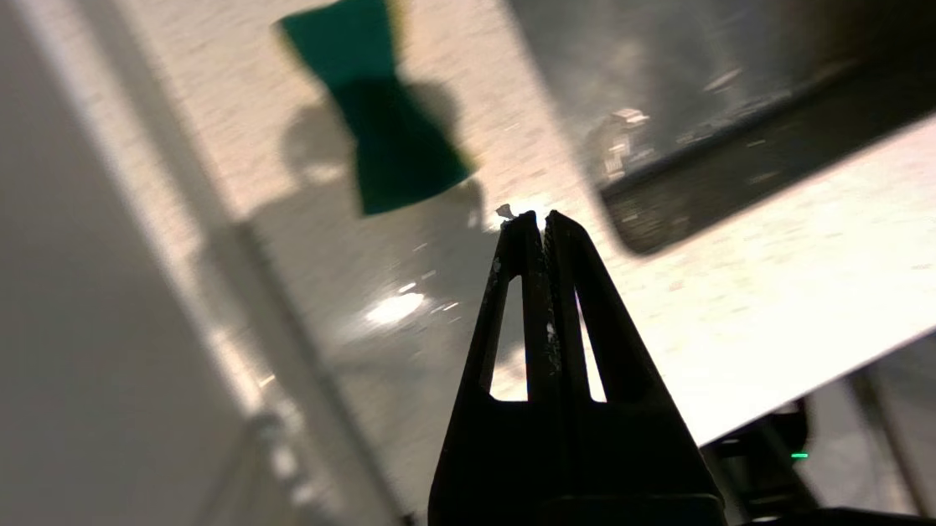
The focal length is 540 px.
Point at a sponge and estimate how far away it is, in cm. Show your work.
Location: (377, 107)
Edge pixels: (333, 3), (419, 201)
Apparent size = sqrt((419 - 333)^2 + (201 - 3)^2) = 216 px
True size: about 9.7 cm
Depth = focal length * true size / apparent size = 540 * 9.7 / 216 = 24.2 cm
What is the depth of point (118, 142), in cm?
20.8
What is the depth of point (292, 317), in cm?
26.1
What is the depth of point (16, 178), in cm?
15.7
